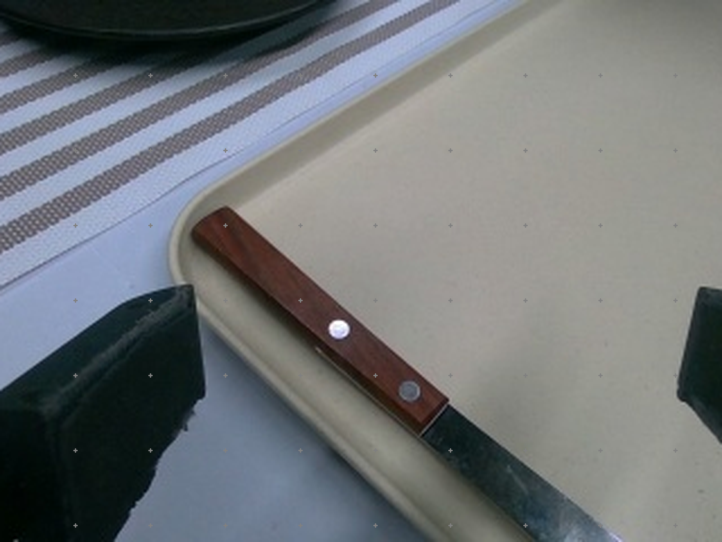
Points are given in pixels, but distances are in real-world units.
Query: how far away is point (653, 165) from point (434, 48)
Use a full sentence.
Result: A string stretched from point (434, 48) to point (653, 165) would measure 4.9 inches.
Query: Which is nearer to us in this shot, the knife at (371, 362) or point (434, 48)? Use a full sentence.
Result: Between point (434, 48) and the knife at (371, 362), the nearer to the camera turns out to be the knife at (371, 362).
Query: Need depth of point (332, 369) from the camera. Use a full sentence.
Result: The depth of point (332, 369) is 5.9 inches.
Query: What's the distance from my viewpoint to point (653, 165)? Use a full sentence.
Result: Relative to the camera, point (653, 165) sits at a depth of 8.3 inches.
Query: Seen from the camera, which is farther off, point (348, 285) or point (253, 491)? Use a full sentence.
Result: For point (348, 285) versus point (253, 491), the deeper object is point (348, 285).
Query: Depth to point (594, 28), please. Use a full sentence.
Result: The photo places point (594, 28) at a depth of 10.9 inches.
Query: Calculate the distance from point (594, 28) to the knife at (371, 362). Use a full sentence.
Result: The 3D distance between point (594, 28) and the knife at (371, 362) comes to 10.0 inches.
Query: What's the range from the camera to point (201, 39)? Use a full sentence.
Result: Measured from the camera, point (201, 39) is 9.8 inches away.
